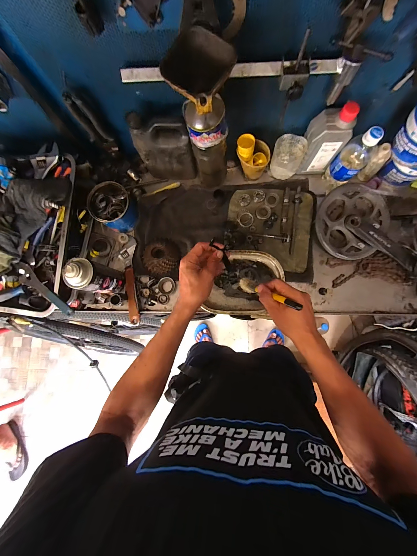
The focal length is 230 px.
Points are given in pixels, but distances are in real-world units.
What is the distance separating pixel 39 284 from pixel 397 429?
142.3cm

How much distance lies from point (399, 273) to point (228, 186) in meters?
0.473

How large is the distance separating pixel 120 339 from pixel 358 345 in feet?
4.207

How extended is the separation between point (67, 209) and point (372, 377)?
1590 millimetres

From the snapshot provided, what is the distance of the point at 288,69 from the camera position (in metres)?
0.374

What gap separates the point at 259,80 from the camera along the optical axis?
1.554 feet

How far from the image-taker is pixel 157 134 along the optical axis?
483mm

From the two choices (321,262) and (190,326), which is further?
(190,326)

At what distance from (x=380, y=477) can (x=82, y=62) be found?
2.645ft

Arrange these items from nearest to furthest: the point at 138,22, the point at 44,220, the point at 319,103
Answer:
the point at 138,22, the point at 319,103, the point at 44,220

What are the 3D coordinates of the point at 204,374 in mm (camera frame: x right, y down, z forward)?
(-8, 211, 501)

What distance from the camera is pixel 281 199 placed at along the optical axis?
59.7 centimetres

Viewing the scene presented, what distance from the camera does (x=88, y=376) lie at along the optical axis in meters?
1.510

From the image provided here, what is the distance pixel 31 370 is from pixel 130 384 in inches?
60.16

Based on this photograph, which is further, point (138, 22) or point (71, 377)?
point (71, 377)

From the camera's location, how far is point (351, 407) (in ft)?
1.158

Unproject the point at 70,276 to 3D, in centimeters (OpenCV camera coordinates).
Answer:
(-26.3, -0.3, 44.0)

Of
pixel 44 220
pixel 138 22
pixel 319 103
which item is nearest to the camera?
pixel 138 22

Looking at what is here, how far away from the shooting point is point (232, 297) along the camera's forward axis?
1.852 ft

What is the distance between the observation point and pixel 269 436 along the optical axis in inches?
10.03

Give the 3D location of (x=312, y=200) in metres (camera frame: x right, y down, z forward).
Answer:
(0.271, -0.201, 0.599)

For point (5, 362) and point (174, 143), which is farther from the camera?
point (5, 362)

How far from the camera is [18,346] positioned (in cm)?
152.5
